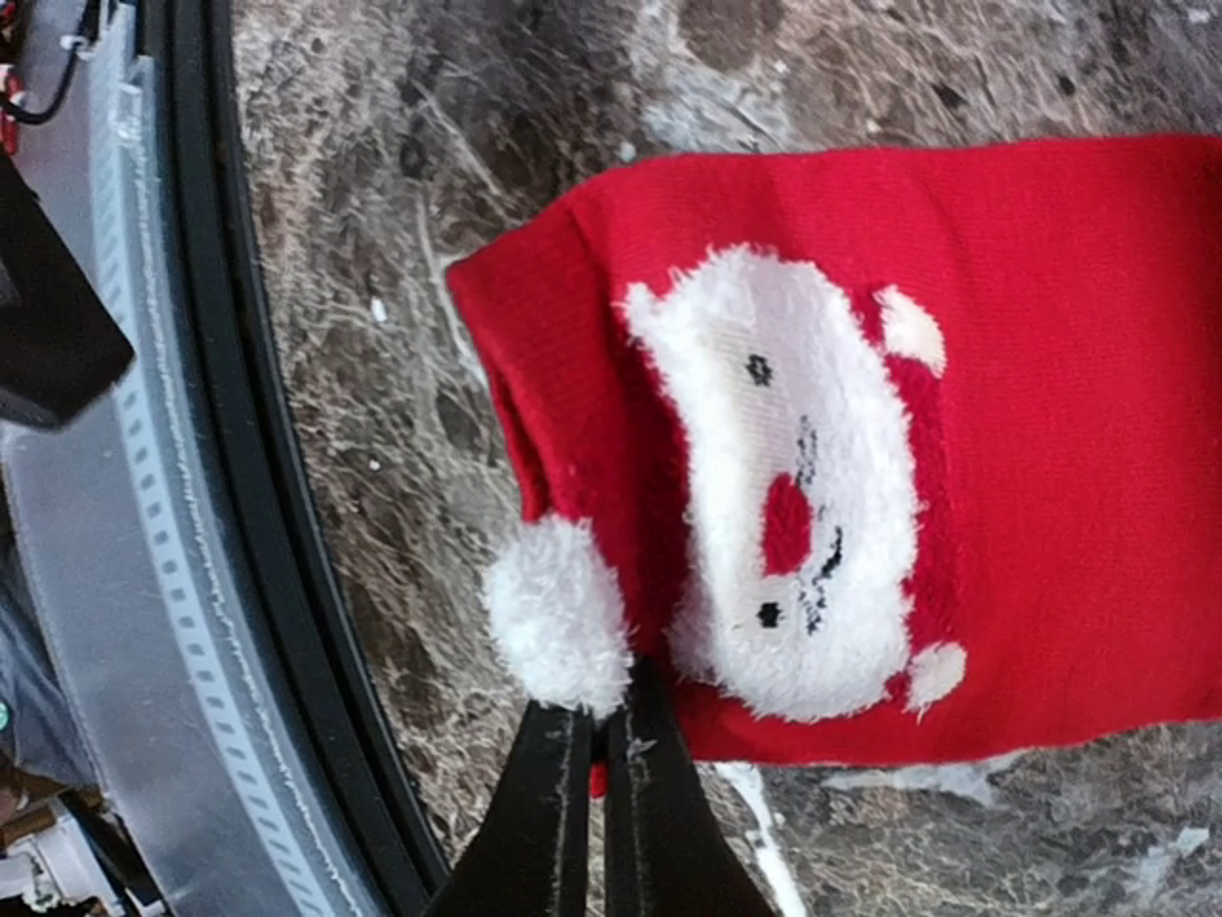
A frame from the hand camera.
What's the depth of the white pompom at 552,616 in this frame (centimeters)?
6.8 cm from the camera.
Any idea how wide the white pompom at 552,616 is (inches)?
Best guess: 0.6 in.
